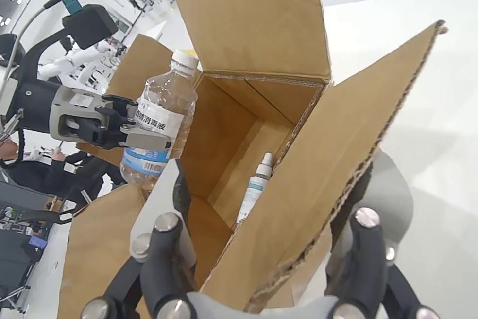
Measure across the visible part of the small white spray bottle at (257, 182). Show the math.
True size ≈ 12.6 cm
Edges: (237, 222), (272, 154)
Size in the image = √((272 − 237)² + (222 − 154)²) = 76 px
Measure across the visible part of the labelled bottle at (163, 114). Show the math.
True size ≈ 17.6 cm
Edges: (143, 189), (181, 51)
Size in the image = √((181 − 143)² + (189 − 51)²) = 143 px
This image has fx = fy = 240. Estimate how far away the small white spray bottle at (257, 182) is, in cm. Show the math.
Depth = focal length × true size ÷ size in the image = 240 × 12.6 ÷ 76 = 39.8 cm
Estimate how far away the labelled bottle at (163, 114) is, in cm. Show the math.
Depth = focal length × true size ÷ size in the image = 240 × 17.6 ÷ 143 = 29.5 cm
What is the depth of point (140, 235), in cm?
9.1
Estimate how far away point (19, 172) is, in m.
1.65
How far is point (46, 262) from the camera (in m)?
3.71
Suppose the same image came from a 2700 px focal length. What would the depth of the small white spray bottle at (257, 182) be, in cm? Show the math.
Depth = focal length × true size ÷ size in the image = 2700 × 12.6 ÷ 76 = 447.6 cm
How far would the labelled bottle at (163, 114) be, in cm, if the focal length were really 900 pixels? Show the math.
Depth = focal length × true size ÷ size in the image = 900 × 17.6 ÷ 143 = 110.8 cm
